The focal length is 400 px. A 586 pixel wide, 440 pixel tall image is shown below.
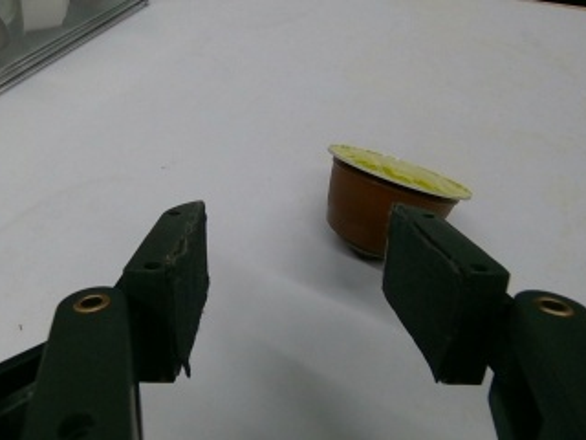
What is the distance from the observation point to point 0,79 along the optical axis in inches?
9.53

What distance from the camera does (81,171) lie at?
0.196 metres

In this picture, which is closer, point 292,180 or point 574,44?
point 292,180

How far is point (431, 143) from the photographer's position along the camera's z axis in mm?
213

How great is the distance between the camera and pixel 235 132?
0.218 meters

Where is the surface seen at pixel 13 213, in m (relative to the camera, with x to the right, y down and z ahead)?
(-0.132, -0.003, 0.178)

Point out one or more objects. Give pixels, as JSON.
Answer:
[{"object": "capsule", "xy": [385, 197]}]

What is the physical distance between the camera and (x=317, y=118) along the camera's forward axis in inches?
8.91

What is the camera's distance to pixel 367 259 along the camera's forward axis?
16.6 cm

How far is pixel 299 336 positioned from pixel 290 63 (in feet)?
0.624

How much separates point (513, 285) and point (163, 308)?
14.0cm

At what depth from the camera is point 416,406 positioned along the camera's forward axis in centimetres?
13.0

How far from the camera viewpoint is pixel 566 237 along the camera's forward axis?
0.175m

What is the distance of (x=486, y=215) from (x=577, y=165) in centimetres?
6.2

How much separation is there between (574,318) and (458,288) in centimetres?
1.7

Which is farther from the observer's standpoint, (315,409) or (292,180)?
(292,180)

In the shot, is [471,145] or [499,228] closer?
[499,228]

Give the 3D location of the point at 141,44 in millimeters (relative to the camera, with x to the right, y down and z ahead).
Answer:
(-110, -128, 282)
